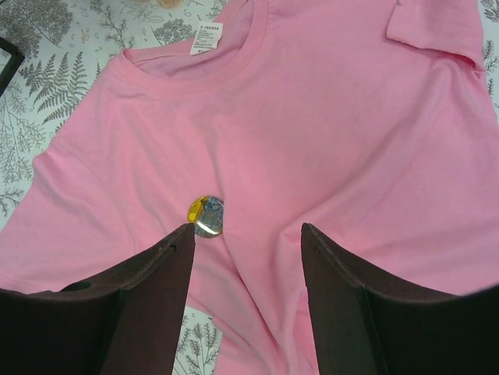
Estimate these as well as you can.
[INFO] the pink fabric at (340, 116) left-right offset from the jaws: Right: 9.4 centimetres.
[INFO] range to the white label from gripper tips: 28.2 centimetres.
[INFO] depth to the pink fabric: 31.6 centimetres.
